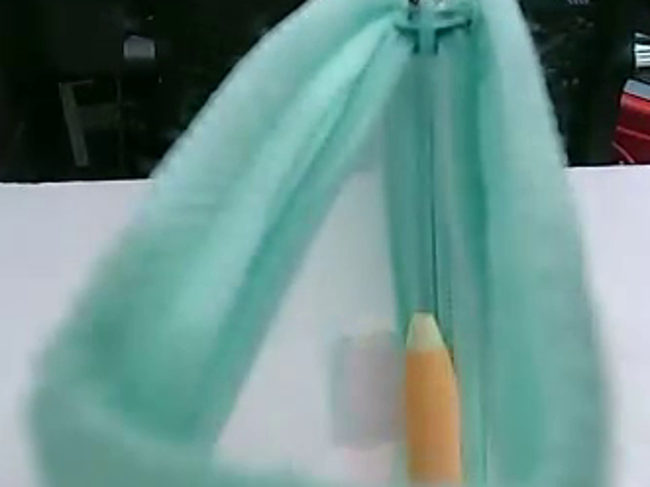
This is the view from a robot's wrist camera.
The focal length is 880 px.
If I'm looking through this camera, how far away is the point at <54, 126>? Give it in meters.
1.216 m
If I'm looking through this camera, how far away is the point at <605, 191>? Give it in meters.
0.493 m
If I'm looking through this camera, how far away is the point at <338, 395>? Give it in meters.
0.352 m
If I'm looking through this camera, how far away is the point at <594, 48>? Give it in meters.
0.798 m
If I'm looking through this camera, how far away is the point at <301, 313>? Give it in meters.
0.395 m
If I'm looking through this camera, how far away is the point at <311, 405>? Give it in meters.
0.345 m
